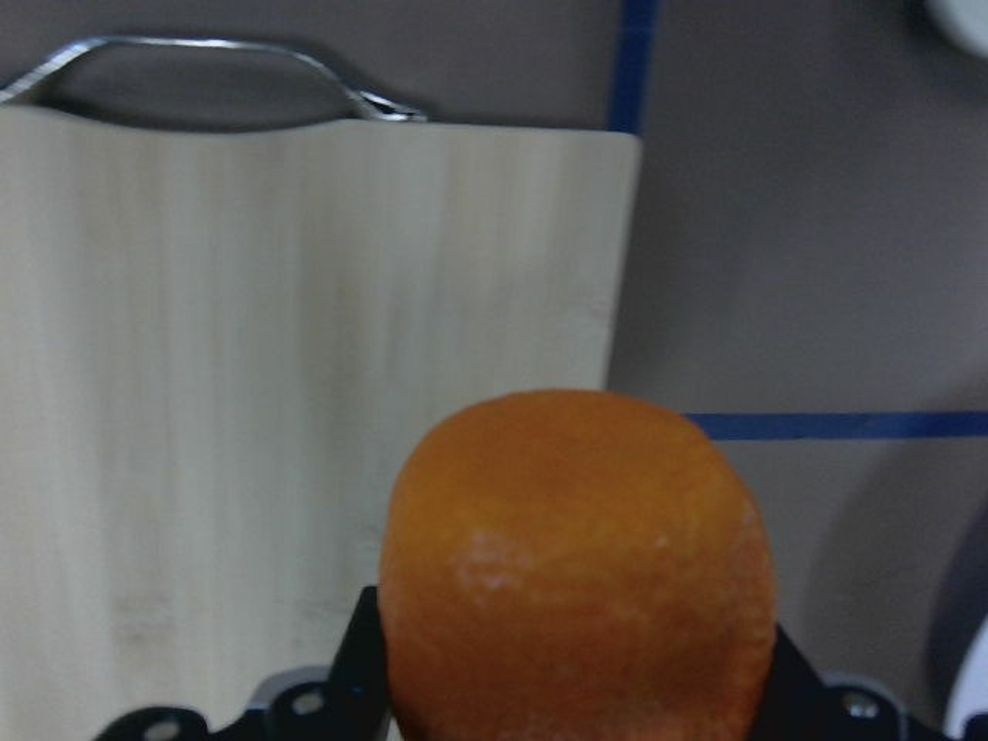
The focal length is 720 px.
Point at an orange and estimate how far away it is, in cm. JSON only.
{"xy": [578, 587], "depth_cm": 10.7}
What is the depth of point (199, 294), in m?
0.205
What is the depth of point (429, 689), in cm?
11.4
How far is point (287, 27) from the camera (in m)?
0.190
